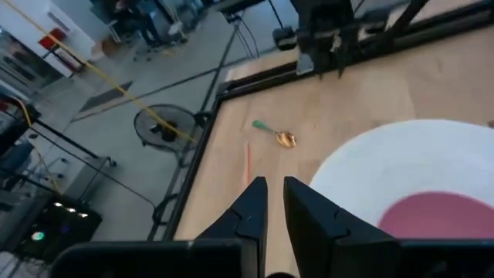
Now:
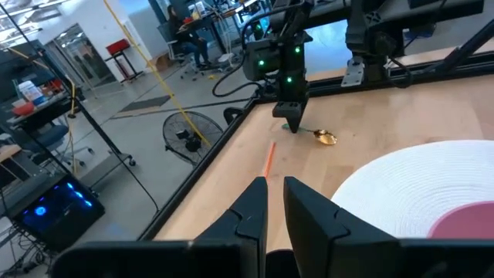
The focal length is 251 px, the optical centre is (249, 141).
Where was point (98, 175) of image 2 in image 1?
[83, 184]
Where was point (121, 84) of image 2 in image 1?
[71, 79]
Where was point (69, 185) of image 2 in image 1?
[58, 204]
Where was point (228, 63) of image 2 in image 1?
[179, 34]
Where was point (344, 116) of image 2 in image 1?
[304, 107]
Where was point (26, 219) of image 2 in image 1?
[27, 248]
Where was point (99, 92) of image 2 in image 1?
[48, 93]
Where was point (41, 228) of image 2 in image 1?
[44, 250]
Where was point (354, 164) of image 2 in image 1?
[319, 157]
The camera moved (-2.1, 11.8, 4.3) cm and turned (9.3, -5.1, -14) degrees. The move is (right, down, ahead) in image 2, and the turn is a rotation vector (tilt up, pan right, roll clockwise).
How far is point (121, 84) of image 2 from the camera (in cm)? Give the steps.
In image 1: (71, 79)
Lens distortion: small
Corrected for the turn = (71, 79) rotated by (-9.3, 5.1, 14) degrees = (122, 88)
Parallax in y = 88 − 84 = 4 px, too small to triangulate
Estimated depth ≈ 651.0 cm
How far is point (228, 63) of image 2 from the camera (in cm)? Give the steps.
In image 1: (179, 34)
Lens distortion: small
Corrected for the turn = (179, 34) rotated by (-9.3, 5.1, 14) degrees = (227, 70)
Parallax in y = 70 − 63 = 7 px, too small to triangulate
Estimated depth ≈ 486.6 cm
